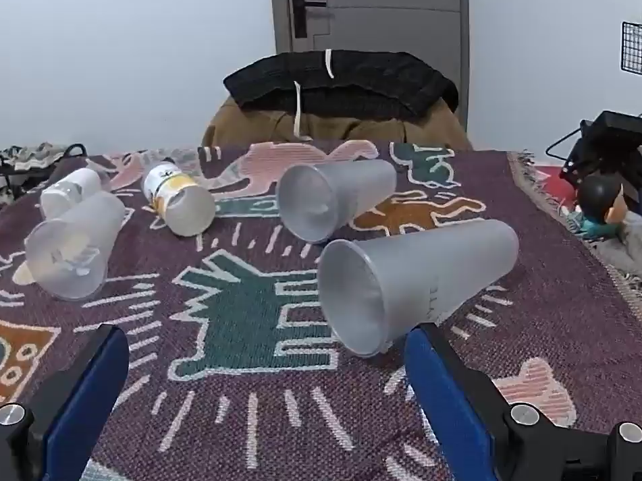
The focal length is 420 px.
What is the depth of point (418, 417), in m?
0.231
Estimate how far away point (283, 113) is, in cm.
84.6
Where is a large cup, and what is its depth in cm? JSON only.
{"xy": [387, 285], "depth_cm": 25.1}
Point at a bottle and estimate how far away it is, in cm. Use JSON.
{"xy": [181, 203], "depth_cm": 45.9}
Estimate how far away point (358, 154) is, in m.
0.619
